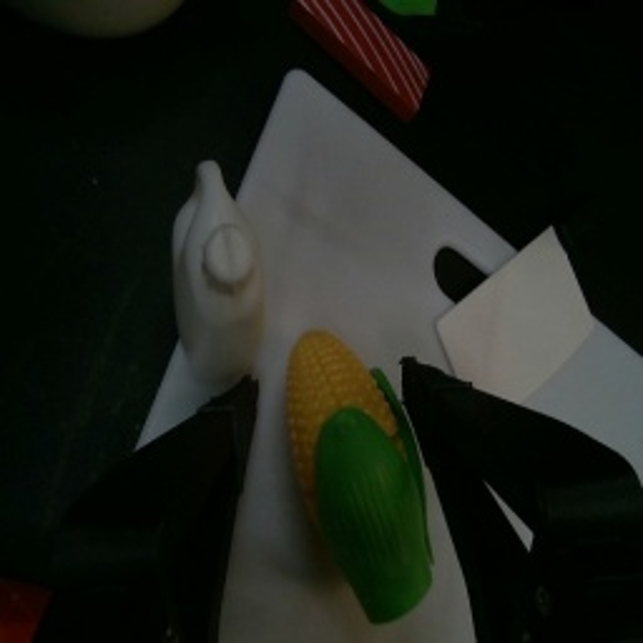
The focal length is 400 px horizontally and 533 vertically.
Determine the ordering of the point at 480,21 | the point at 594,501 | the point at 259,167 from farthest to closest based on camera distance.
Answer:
1. the point at 480,21
2. the point at 259,167
3. the point at 594,501

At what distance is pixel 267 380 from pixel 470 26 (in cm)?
19.6

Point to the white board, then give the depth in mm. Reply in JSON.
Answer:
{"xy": [350, 204], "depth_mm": 182}

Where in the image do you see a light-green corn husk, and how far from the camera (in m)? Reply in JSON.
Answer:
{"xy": [380, 516], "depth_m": 0.116}

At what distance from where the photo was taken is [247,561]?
14.6cm

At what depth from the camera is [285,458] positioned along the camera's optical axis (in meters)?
0.16

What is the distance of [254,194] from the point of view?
0.548ft

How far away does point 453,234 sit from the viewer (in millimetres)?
200

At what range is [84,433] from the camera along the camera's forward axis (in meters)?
0.14

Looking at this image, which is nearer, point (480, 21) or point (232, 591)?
point (232, 591)

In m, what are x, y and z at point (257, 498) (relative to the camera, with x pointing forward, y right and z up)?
(0.150, -0.025, -0.050)

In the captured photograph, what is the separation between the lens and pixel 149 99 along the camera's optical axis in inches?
6.24

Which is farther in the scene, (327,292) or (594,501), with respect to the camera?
(327,292)

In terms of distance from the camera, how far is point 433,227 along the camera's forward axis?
0.645 ft

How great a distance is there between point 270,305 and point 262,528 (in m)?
0.07

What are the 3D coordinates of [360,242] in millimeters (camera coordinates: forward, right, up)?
(181, 17, 28)

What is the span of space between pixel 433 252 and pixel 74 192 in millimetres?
155

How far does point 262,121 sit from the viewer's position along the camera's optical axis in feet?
0.57
